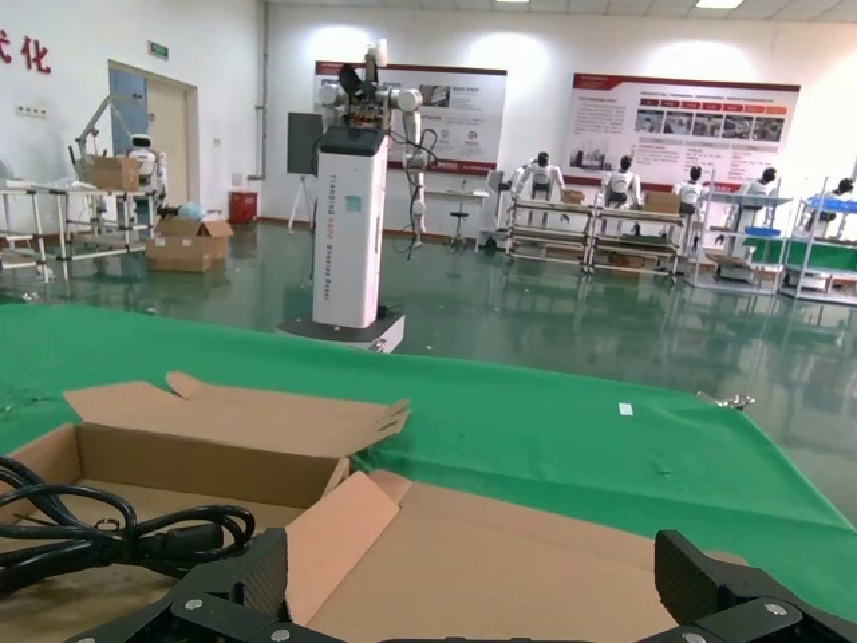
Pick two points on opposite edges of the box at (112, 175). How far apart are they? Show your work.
Actual span ~ 27.4 cm
Endpoints: (112, 189), (114, 157)
Span in pixels = sqrt((114 - 112)**2 + (189 - 157)**2) = 32 px
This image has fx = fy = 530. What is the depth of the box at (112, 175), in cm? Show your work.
Distance from the camera = focal length * actual span / span in pixels = 530 * 27.4 / 32 = 453.8 cm
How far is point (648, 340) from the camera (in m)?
3.70
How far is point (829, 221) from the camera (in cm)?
500.1
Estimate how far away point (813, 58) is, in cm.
556.7
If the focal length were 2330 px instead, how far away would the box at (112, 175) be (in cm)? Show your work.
Distance from the camera = focal length * actual span / span in pixels = 2330 * 27.4 / 32 = 1995.1 cm
